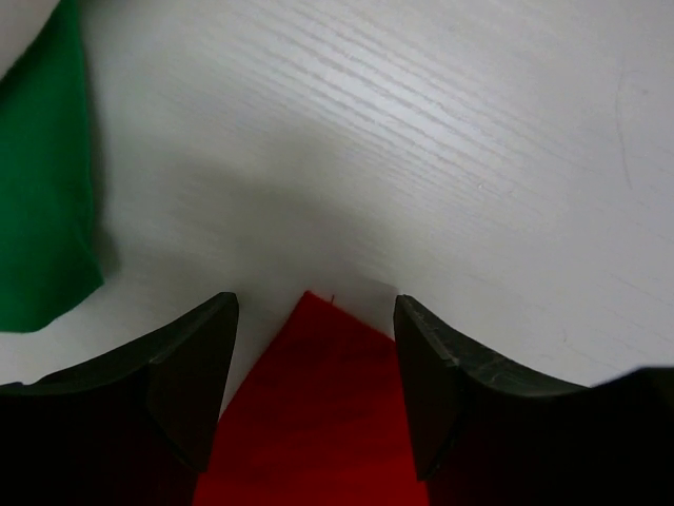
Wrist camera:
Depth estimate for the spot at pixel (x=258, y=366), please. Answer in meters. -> 0.159 m
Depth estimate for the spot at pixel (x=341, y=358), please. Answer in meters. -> 0.159 m
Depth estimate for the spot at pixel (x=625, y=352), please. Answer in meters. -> 0.163 m
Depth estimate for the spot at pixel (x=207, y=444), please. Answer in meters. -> 0.115 m
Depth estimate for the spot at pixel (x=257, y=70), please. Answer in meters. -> 0.130 m
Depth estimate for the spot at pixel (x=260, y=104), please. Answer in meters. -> 0.133 m
